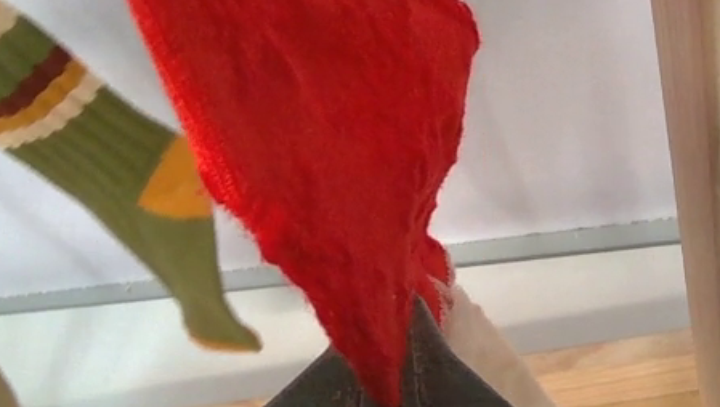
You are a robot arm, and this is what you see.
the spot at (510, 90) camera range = 428 mm.
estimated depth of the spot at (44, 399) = 608 mm.
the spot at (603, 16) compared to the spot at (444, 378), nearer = The spot at (444, 378).
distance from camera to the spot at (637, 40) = 389 mm.
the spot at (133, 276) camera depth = 667 mm.
